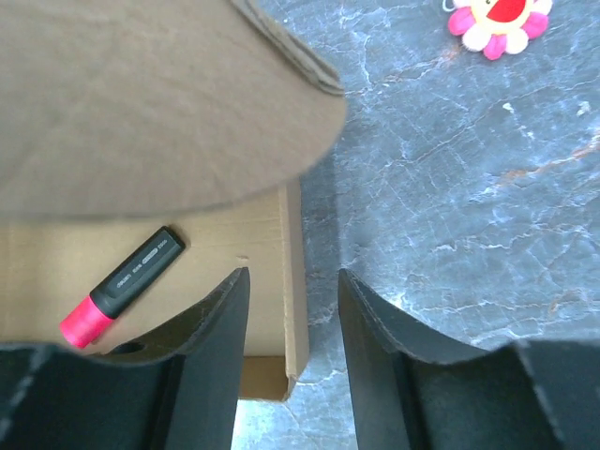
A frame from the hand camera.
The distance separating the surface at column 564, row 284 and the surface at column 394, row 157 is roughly 5.4 in.
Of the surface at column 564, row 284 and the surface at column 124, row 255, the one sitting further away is the surface at column 124, row 255.
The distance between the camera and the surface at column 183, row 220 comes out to 10.9 in.
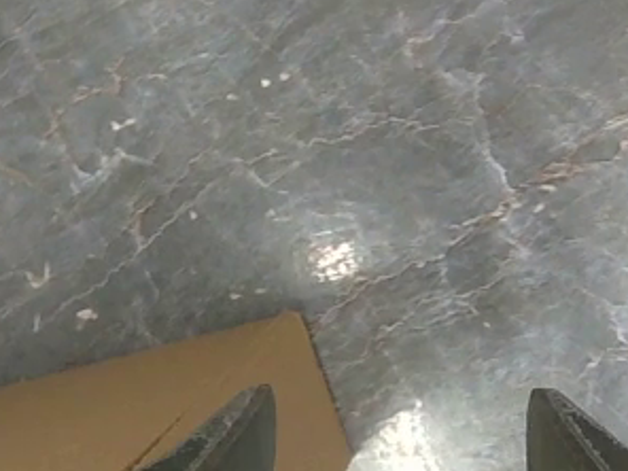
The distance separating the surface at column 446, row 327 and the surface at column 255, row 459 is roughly 6.4 in.
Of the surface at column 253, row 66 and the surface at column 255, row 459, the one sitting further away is the surface at column 253, row 66.
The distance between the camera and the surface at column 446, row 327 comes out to 11.2 in.
